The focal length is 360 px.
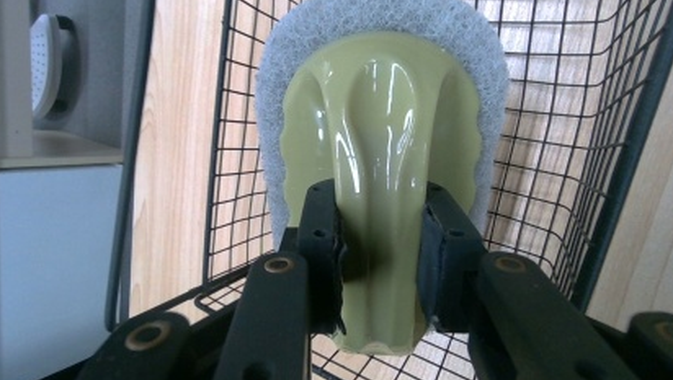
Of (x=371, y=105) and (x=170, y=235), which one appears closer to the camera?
(x=371, y=105)

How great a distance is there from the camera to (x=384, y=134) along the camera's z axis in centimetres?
8.4

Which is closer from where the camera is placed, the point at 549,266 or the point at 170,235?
the point at 549,266

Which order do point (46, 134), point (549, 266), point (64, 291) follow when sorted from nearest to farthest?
point (549, 266), point (64, 291), point (46, 134)

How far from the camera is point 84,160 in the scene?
116.8 cm

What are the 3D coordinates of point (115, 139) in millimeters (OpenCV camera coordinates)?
(-885, -202, 1413)

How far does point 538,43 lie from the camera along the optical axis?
160mm

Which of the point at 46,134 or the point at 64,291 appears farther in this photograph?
the point at 46,134

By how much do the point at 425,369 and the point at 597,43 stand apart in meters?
0.19

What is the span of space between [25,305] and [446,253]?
147.3 centimetres

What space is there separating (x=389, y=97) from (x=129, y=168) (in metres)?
0.37

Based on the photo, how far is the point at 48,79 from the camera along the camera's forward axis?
1.39 metres

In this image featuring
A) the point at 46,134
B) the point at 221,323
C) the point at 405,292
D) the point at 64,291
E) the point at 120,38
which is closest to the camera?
the point at 221,323

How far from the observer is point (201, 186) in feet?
0.94

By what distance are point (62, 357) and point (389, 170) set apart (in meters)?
1.62

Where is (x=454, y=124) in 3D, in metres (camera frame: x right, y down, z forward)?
(0.033, -0.018, 0.097)

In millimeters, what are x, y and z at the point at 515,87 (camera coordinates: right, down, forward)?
(85, -49, 166)

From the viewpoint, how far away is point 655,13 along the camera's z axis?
13.8 cm

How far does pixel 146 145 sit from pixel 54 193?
105.6cm

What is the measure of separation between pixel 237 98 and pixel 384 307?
206 millimetres

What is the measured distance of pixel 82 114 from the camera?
1.51 meters

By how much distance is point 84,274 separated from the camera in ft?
4.04

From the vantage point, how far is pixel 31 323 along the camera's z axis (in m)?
1.13
